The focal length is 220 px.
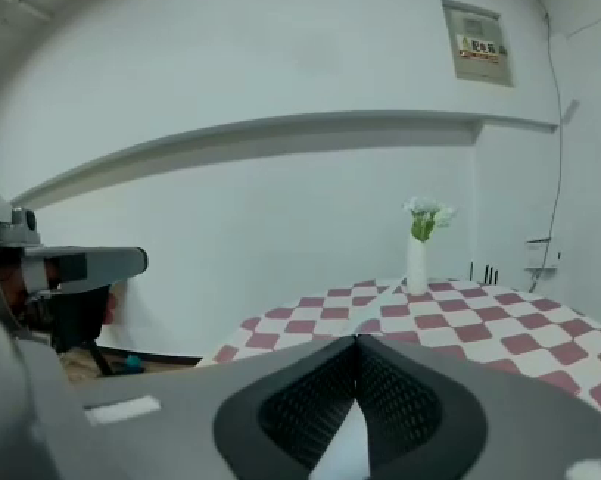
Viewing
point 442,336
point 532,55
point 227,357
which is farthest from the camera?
point 532,55

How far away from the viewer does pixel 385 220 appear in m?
1.147

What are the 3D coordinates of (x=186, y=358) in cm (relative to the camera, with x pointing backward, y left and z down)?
(-152.1, 85.7, 84.6)

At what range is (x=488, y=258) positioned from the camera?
1.015 m

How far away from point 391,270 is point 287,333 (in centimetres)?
83.0

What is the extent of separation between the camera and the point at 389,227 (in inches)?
45.35

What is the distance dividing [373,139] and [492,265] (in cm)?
105.3

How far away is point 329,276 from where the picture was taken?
1.254 metres

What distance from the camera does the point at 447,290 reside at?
1.981ft

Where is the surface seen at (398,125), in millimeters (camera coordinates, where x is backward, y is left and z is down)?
(-1031, -504, -624)

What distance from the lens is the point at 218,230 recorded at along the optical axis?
4.201 ft

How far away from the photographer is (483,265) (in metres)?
1.042

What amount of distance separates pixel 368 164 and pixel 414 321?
33.95 inches

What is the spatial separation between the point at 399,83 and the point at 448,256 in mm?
1020

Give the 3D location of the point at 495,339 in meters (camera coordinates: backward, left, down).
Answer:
(-0.349, -0.414, 0.234)

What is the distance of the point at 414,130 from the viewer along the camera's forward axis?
1.021 m

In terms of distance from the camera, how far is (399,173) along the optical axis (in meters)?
1.084

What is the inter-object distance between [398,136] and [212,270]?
1.302m

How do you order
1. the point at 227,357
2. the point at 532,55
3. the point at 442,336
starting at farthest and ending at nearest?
the point at 532,55, the point at 227,357, the point at 442,336

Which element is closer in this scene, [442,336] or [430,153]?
[442,336]

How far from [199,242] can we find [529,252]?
6.724 ft

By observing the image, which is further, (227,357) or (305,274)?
(305,274)

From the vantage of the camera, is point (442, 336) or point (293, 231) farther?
point (293, 231)
